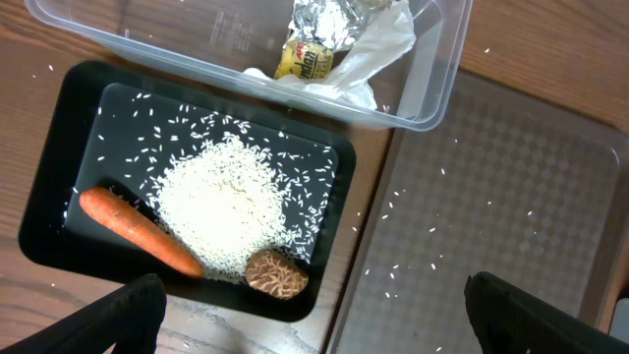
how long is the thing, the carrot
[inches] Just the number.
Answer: 5.3
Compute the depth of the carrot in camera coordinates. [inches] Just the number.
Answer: 11.7
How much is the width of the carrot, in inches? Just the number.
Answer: 1.0
